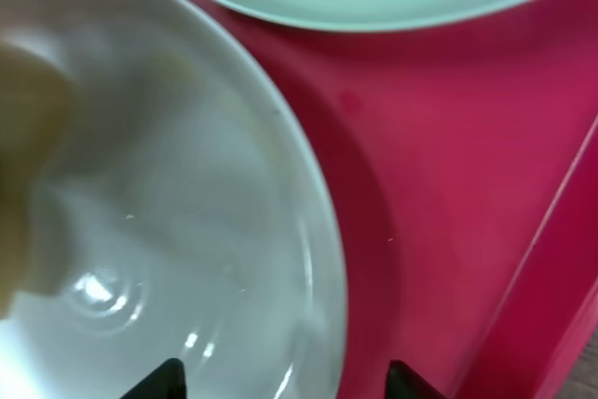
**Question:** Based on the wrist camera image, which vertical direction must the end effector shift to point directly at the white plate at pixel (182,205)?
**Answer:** up

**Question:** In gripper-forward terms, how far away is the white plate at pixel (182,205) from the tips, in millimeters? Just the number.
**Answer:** 46

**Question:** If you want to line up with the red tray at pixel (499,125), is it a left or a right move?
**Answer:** right

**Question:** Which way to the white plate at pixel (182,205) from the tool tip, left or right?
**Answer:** left

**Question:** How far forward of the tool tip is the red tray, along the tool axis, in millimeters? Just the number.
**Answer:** 33

